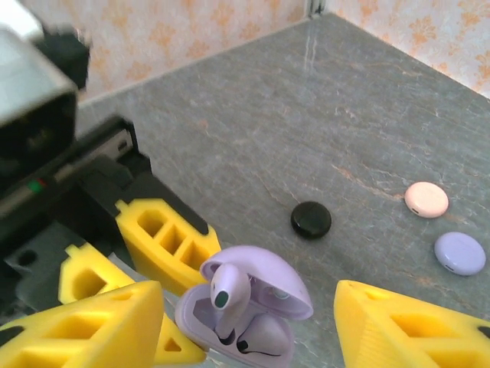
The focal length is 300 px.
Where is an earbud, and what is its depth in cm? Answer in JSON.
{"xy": [266, 337], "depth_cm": 10.7}
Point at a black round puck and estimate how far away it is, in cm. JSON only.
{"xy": [310, 216], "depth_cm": 36.4}
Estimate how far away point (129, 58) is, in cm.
61.5
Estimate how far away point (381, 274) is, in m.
0.34
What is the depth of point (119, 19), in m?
0.56
